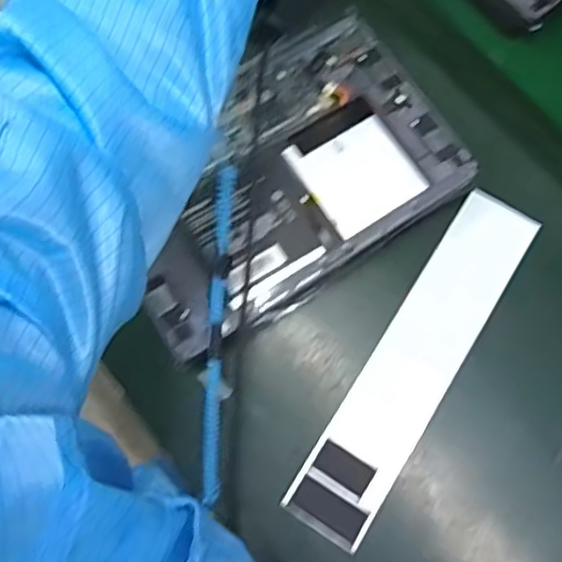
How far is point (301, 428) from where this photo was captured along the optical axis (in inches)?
17.50

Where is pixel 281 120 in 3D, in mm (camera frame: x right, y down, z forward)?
(3, -124, 482)

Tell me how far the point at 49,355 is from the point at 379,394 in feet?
0.909

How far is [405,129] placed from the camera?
1.556 ft

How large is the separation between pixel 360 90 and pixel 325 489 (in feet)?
0.962

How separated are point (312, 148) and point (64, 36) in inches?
9.74

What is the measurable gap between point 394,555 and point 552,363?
0.559 ft

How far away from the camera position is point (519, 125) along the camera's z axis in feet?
1.596

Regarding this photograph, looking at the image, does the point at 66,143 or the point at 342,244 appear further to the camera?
the point at 342,244

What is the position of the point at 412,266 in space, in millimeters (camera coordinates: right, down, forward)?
(101, -12, 473)

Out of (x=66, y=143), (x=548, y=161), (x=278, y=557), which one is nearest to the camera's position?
(x=66, y=143)

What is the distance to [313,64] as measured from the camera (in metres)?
0.491

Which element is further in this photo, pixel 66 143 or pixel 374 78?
pixel 374 78

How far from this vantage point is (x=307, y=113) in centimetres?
48.1

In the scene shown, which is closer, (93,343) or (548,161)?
(93,343)

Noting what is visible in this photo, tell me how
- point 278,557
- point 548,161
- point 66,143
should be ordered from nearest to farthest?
point 66,143 < point 278,557 < point 548,161

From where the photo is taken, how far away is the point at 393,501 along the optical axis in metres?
0.433

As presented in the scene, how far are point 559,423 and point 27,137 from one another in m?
0.383

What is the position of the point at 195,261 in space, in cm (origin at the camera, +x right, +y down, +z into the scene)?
(-5.8, -1.6, 45.5)

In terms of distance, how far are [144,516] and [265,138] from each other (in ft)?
1.046

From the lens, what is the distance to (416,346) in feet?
1.502

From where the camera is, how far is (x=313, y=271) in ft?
1.475

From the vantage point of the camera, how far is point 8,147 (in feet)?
0.740
